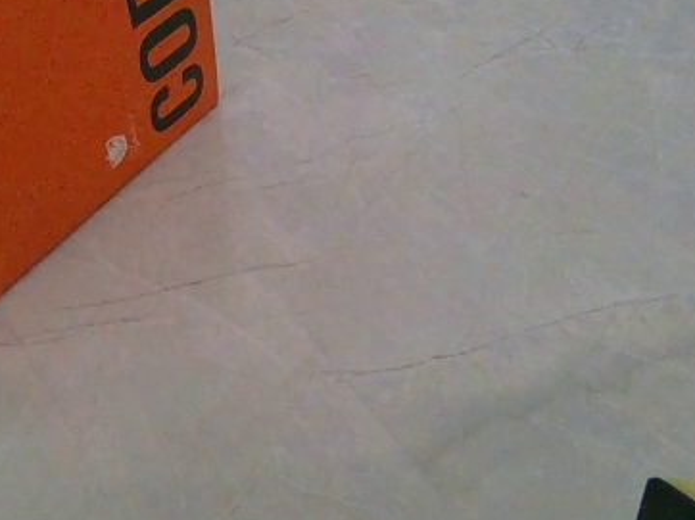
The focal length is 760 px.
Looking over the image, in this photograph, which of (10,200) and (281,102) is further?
(281,102)

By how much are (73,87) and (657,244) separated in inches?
5.92

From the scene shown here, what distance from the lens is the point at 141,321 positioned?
0.588ft

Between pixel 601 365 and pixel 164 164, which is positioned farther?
pixel 164 164

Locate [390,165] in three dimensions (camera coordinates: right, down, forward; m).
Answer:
(0.012, -0.027, 0.215)

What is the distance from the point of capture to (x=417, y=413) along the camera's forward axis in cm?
17.0

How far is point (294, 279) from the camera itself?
0.622ft

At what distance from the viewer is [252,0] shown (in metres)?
0.260

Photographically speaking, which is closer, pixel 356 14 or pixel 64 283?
pixel 64 283

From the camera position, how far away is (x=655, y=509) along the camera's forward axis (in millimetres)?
95

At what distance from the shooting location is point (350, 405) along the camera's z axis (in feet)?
0.557

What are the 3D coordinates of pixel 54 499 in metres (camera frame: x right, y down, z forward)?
(-0.061, 0.050, 0.152)

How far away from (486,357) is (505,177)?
5.8cm

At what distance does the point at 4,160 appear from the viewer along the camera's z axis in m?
0.158

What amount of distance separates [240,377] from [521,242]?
8.1cm

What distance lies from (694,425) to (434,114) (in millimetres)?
108

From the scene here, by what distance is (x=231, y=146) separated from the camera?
0.216 metres
